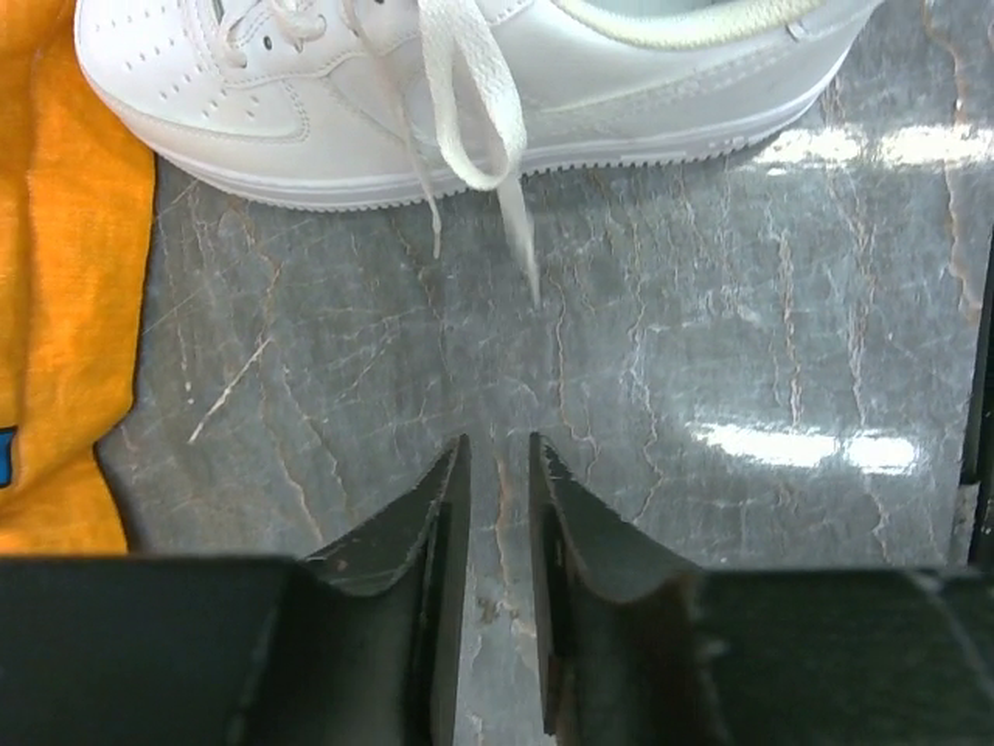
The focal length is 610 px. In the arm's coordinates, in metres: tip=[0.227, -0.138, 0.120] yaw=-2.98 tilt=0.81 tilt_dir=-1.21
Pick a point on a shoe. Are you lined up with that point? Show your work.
Shoe: at (312, 104)
Going straight down, the gripper lands at: (556, 395)
Error right in the picture: about -0.073 m
Error up in the picture: about 0.104 m
Picture right, in the arm's axes = (cos(yaw), sin(yaw)) = (cos(-2.98), sin(-2.98)) = (-0.987, -0.161)
Picture up, in the arm's axes = (-sin(yaw), cos(yaw)) = (0.161, -0.987)
Move = error right * picture right + error up * picture up = -0.073 * (-0.987, -0.161) + 0.104 * (0.161, -0.987) = (0.089, -0.091) m
New position = tip + move = (0.227, -0.138) + (0.089, -0.091) = (0.316, -0.229) m
Length of the move = sqrt(0.089^2 + (-0.091)^2) = 0.127 m
Lined up (within 0.02 m)? 0.127 >= 0.02, so no
